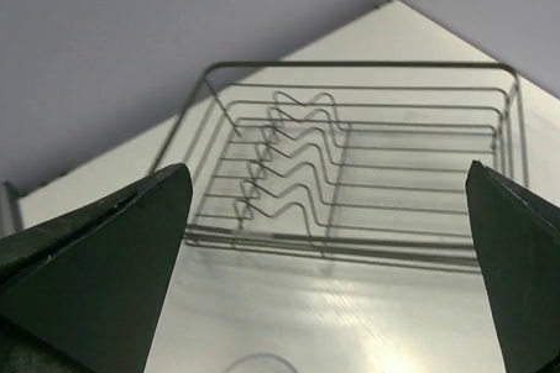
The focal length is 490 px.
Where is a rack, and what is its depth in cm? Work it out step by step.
Location: (329, 161)
Edges: (155, 161), (527, 168)
Span in pixels = √((527 − 155)² + (168 − 161)²) = 372 px
Physical span ≈ 51.6 cm
Depth = focal length × physical span ÷ span in pixels = 490 × 51.6 ÷ 372 = 68.0 cm
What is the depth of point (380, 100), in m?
0.727
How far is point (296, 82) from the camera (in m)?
0.786
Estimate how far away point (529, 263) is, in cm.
9.9
